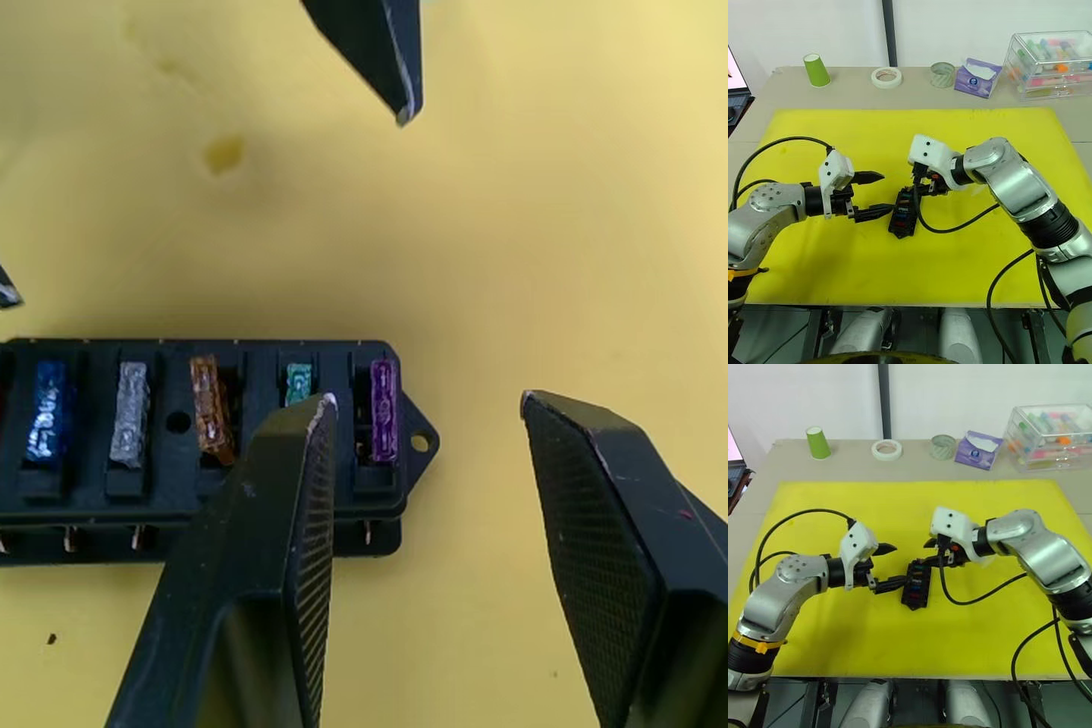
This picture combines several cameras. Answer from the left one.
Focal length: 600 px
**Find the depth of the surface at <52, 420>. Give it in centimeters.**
It's 12.0 cm away.

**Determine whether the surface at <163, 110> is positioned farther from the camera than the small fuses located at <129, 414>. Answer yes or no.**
Yes.

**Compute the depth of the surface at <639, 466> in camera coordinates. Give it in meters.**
Roughly 0.069 m from the viewpoint.

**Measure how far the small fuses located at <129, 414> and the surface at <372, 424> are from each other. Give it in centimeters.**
It's about 5.0 cm.

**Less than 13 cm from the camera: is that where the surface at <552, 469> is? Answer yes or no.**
Yes.

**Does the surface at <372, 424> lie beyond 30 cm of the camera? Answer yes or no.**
No.

